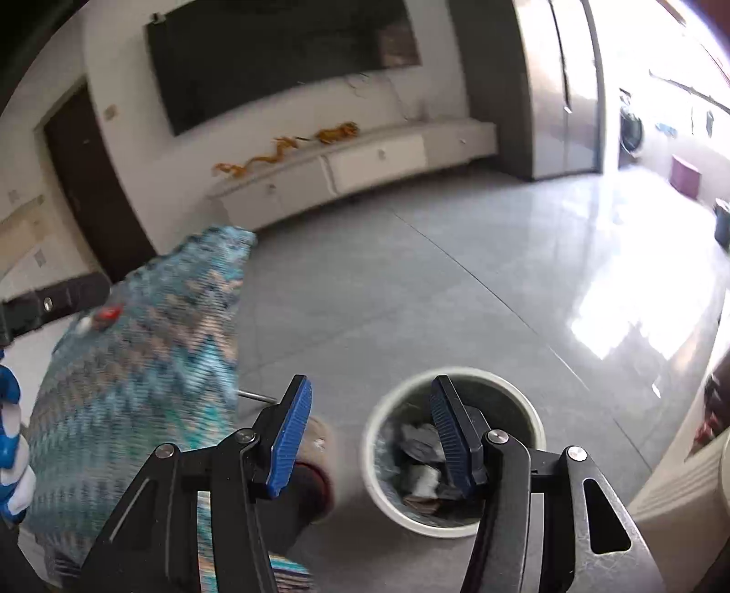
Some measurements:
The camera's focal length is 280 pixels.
**Question:** Please report how much more distance separates the camera from the spot at pixel (513, 141) than from the spot at pixel (425, 439). (Unit: m)
**Answer:** 1.023 m

**Question:** Tell me how much more distant the spot at pixel (539, 173) is than the spot at pixel (515, 237). (Unit: m)
**Answer:** 0.369 m

**Question:** What's the depth of the zigzag blanket at (136, 388) in this frame, in m?
**Answer:** 0.220 m

**Question:** How far from the spot at pixel (453, 230) is the zigzag blanket at (136, 388), in m?
**Answer:** 1.259 m

**Question:** Taking 0.16 m as the threshold, is the spot at pixel (136, 346) beyond it from the camera?
**Answer:** yes

**Question:** How far into the scene is the spot at pixel (453, 230), counting from the camera, in m?
**Answer:** 1.209 m

**Question:** i need the depth for the spot at pixel (529, 156)
(Unit: m)
**Answer:** 1.382 m

**Question:** In three-dimensional space, how far apart are the spot at pixel (136, 346) and the spot at pixel (539, 173), in m?
**Answer:** 2.092 m

